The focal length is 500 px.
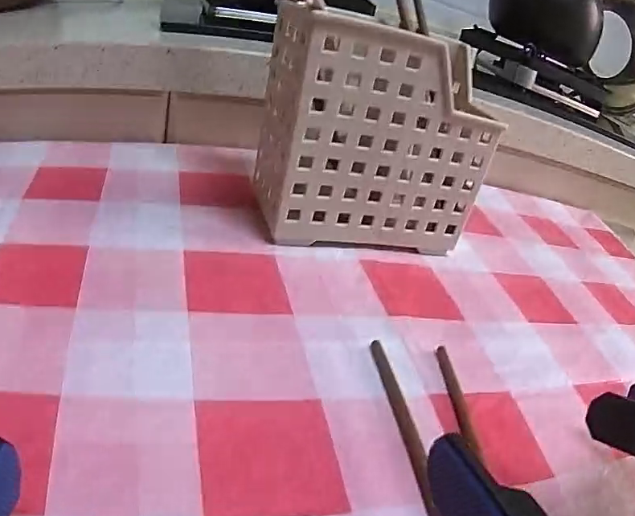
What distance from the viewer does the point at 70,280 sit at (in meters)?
0.24

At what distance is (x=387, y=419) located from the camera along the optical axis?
0.22 m

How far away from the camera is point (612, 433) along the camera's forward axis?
157 millimetres

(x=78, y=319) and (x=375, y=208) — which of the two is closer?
(x=78, y=319)

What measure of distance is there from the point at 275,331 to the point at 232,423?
2.54 inches

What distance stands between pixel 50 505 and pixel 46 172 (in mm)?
277

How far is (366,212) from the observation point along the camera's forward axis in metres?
0.32

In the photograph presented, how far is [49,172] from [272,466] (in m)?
0.29

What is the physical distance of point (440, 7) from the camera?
983 mm

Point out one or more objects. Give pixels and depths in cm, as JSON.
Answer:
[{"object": "perforated white utensil basket", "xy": [370, 136], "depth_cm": 29.3}, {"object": "red-and-white checked tablecloth", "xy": [145, 337], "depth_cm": 22.1}, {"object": "counter", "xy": [65, 55], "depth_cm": 33.0}]

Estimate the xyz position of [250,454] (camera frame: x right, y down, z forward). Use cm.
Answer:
(-2.5, 7.7, 18.3)

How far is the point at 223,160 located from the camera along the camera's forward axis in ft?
1.36

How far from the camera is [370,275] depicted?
315 millimetres

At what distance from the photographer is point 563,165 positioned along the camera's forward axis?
53.7 cm

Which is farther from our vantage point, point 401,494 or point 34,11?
point 34,11

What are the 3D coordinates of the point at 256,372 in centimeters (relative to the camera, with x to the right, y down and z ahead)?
(-2.7, 5.2, 22.1)

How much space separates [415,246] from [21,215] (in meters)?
0.27

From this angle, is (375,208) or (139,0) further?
(139,0)
